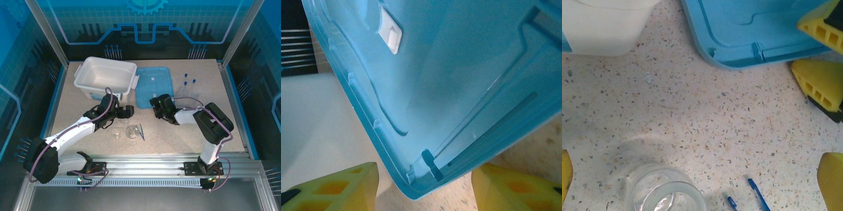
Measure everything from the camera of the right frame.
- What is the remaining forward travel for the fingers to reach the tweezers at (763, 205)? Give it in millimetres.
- approx. 73mm
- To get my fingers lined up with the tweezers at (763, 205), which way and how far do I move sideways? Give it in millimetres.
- right 62mm
